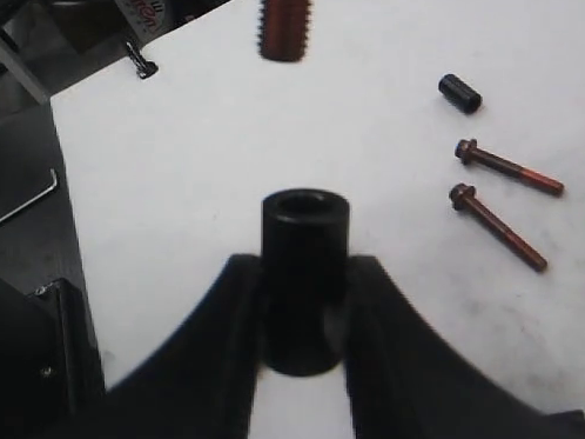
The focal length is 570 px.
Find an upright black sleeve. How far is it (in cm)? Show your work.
Position in the image: (306, 234)
Endpoints: (301, 376), (306, 189)
Size in the image = √((306 − 301)² + (376 − 189)²) = 187 px
True size ≈ 3.6 cm
Distance = focal length × true size ÷ size in the image = 570 × 3.6 ÷ 187 = 11.0 cm
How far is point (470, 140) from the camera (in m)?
0.416
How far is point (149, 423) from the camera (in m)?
0.063
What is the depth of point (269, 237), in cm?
10.8
